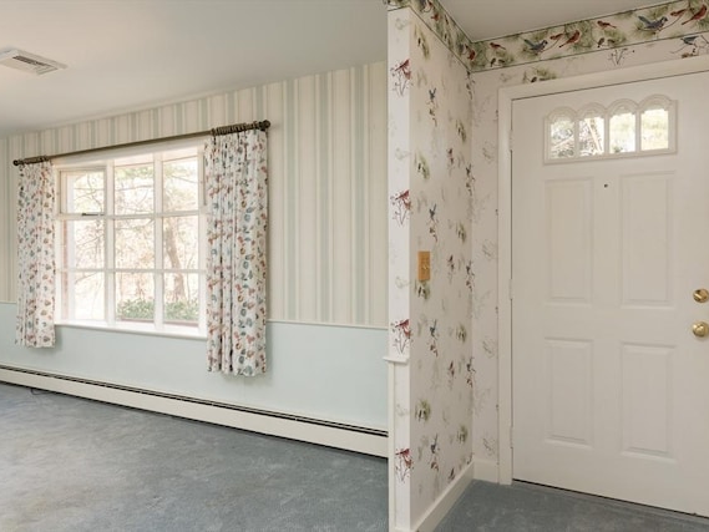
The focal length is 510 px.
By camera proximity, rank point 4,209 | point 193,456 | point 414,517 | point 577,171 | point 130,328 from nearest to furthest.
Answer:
point 414,517 < point 577,171 < point 193,456 < point 130,328 < point 4,209

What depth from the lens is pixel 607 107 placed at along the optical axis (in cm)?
242

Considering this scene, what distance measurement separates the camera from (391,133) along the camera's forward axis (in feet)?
6.80

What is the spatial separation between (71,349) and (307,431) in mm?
2497

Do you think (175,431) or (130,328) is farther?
(130,328)

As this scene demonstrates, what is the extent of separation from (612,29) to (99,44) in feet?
8.61

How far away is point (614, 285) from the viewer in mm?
2422

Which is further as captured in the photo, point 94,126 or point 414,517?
point 94,126

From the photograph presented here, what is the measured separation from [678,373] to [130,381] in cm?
380

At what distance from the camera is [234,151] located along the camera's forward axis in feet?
11.5

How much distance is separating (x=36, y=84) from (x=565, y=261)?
138 inches

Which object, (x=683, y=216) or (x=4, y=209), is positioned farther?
(x=4, y=209)

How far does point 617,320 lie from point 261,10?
224 centimetres

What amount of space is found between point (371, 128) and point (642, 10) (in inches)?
59.0

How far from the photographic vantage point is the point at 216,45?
281 cm

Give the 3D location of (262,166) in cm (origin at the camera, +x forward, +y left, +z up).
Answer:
(343, 61, 66)

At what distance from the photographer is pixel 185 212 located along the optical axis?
3.90m

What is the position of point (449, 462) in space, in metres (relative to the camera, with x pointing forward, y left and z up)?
(2.46, -0.46, -0.95)

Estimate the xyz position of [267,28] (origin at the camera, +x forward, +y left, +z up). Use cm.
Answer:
(260, 44, 120)

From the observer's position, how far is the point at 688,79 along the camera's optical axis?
7.40ft

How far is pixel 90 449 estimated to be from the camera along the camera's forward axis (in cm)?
322

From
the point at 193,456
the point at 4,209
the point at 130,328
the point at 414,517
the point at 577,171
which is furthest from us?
the point at 4,209

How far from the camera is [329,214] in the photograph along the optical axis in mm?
3293
